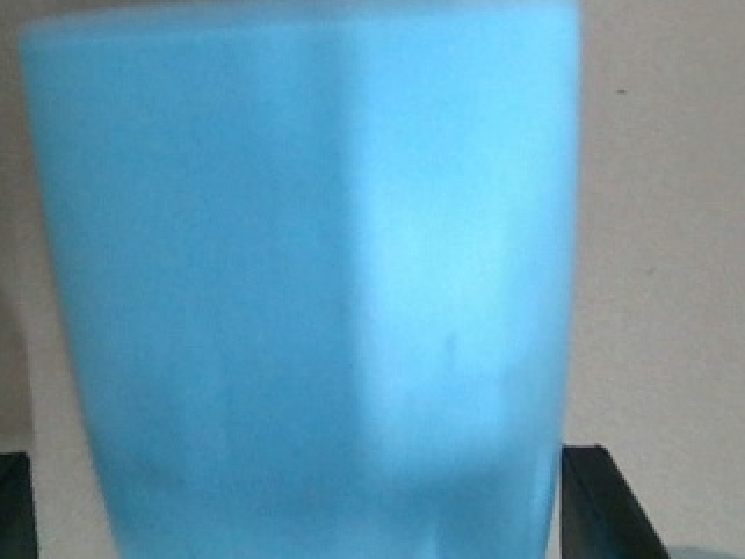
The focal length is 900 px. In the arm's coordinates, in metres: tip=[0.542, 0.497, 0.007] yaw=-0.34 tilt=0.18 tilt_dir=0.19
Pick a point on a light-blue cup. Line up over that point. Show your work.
Light-blue cup: pixel (309, 191)
Where the gripper would land: (299, 485)
Error right in the image: about -0.002 m
Error up in the image: about 0.058 m
Image right, in the arm's axes = (cos(yaw), sin(yaw)) = (cos(-0.34), sin(-0.34)) = (0.943, -0.333)
Image up, in the arm's axes = (-sin(yaw), cos(yaw)) = (0.333, 0.943)
Move = error right * image right + error up * image up = -0.002 * (0.943, -0.333) + 0.058 * (0.333, 0.943) = (0.017, 0.055) m
Target = tip + move = (0.542, 0.497) + (0.017, 0.055) = (0.559, 0.552) m
Length of the move = sqrt(0.017^2 + 0.055^2) = 0.058 m
Lined up already (within 0.02 m)? 0.058 >= 0.02, so no
